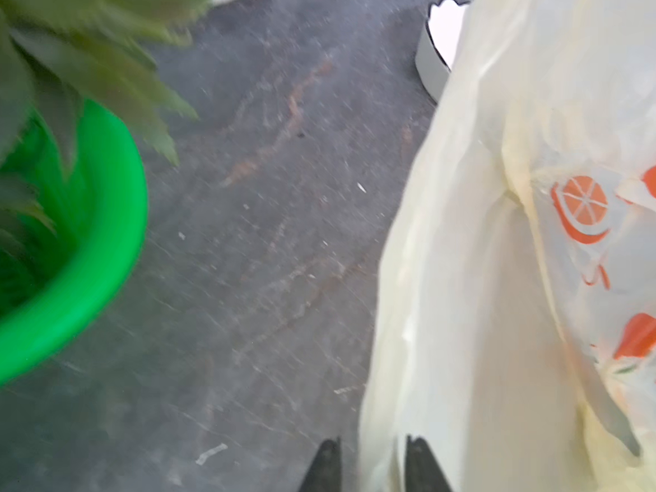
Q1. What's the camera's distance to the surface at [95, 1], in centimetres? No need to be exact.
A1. 11 cm

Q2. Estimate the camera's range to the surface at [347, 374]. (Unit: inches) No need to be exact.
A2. 10 in

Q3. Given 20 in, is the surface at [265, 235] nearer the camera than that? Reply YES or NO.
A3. YES

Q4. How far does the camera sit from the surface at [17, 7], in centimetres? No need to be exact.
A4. 11 cm

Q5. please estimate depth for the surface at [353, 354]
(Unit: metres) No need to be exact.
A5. 0.26 m

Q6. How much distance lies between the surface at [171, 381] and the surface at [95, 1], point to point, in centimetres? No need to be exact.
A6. 18 cm

